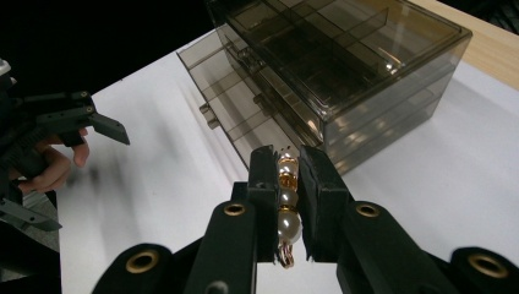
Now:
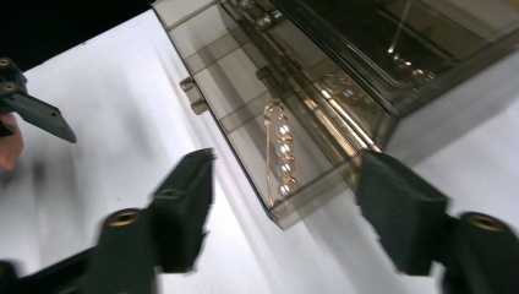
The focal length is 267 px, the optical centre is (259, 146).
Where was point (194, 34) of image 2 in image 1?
[208, 73]
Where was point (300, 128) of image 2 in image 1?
[284, 136]
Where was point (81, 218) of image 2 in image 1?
[128, 206]
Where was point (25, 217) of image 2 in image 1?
[87, 207]
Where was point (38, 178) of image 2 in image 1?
[94, 179]
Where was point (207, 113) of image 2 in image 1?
[219, 127]
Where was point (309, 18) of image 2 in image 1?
[279, 68]
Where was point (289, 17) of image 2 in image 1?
[269, 65]
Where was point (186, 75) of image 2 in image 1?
[203, 102]
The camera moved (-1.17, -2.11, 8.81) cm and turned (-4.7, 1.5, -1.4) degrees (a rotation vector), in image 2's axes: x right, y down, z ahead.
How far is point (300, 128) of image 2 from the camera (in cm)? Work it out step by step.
Same point in image 1: (284, 136)
Lens distortion: small
With the camera's turn undone = (284, 136) rotated by (4.7, -1.5, 1.4) degrees = (278, 115)
Disparity in x = 278 - 300 = -22 px
Pixels from centre = 278 - 259 = 19 px
Depth = (focal length · move right - pixels from centre · move ahead) / disparity = (267 · (-1.17) - 19 · 8.81) / (-22) = (-312.39 - 167.39) / (-22) = -479.78 / (-22) = 21.8 cm
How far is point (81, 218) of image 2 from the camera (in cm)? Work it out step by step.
Same point in image 1: (128, 206)
Lens distortion: small
With the camera's turn undone = (128, 206) rotated by (4.7, -1.5, 1.4) degrees = (120, 181)
Disparity in x = 120 - 81 = 39 px
Pixels from centre = 120 - 259 = -139 px
Depth = (focal length · move right - pixels from centre · move ahead) / disparity = (267 · (-1.17) - (-139) · 8.81) / 39 = (-312.39 - (-1224.59)) / 39 = 912.2 / 39 = 23.4 cm
